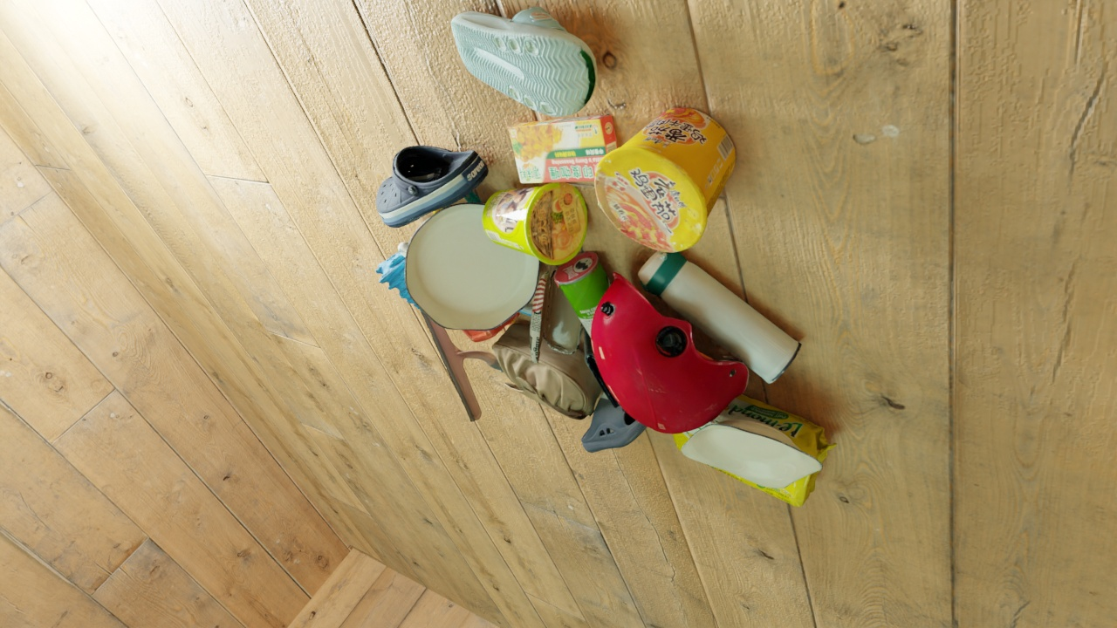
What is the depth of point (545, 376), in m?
1.336
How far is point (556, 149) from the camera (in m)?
1.002
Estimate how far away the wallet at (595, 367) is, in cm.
127.3
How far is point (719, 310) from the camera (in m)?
1.012
